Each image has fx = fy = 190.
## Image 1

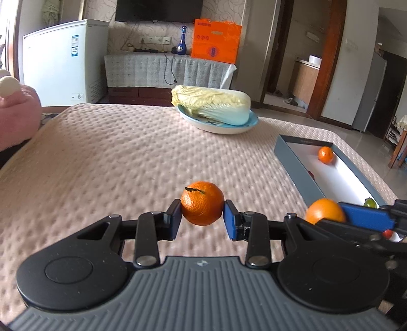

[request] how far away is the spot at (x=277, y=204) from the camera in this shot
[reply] ~0.9 feet
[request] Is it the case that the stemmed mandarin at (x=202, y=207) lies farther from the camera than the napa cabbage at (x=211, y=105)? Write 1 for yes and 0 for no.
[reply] 0
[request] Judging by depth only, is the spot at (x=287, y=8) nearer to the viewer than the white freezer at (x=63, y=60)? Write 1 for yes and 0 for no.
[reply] 0
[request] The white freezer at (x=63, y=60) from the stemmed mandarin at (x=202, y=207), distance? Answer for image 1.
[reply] ~6.0 feet
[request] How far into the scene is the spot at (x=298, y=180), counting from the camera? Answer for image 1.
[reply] ~1.0 feet
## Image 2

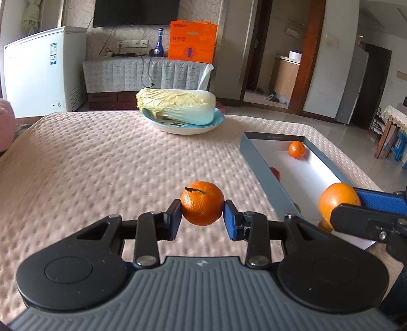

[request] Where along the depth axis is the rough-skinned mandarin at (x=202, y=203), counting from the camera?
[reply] ~0.5 feet
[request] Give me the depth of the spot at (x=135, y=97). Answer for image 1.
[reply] ~5.5 feet
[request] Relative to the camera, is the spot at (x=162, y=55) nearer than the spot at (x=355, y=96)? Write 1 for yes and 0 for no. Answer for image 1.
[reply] 1
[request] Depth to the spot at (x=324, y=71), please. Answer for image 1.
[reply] ~6.7 feet
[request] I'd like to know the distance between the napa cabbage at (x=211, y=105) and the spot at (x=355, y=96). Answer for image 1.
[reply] ~10.0 feet
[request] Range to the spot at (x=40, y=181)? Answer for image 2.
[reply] ~0.7 feet
